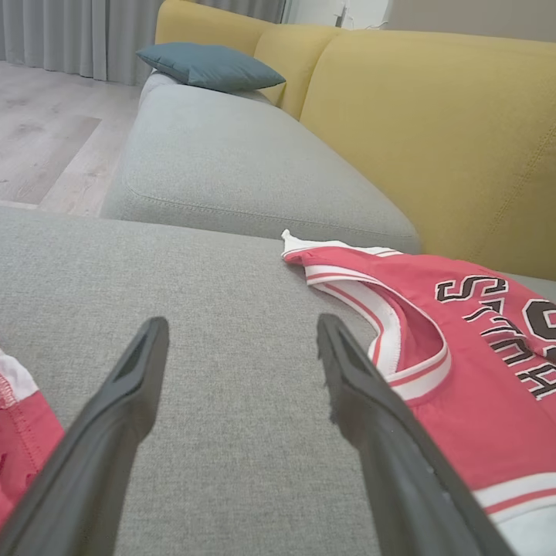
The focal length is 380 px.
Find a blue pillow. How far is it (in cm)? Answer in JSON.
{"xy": [207, 66], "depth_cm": 145.4}
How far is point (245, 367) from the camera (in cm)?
24.1
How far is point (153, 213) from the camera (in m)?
0.556
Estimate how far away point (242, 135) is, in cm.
83.9
